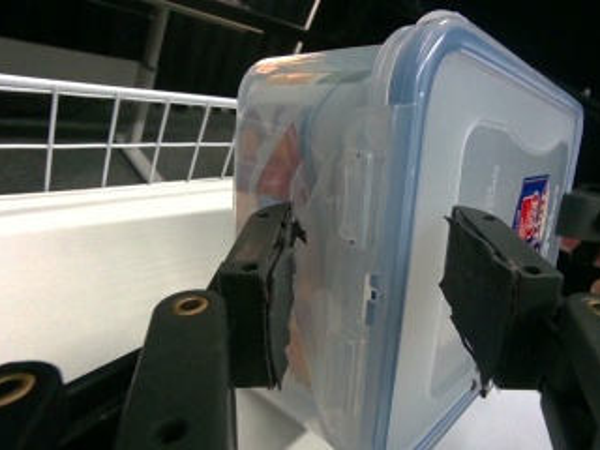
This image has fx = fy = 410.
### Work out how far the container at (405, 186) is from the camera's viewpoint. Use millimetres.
93 millimetres

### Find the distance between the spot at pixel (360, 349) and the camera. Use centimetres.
10.7 centimetres

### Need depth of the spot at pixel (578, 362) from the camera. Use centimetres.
5.8 centimetres

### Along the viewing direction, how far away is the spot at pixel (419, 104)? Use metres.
0.091 metres

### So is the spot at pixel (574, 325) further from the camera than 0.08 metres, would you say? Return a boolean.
false

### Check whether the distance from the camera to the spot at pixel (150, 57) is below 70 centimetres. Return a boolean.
false

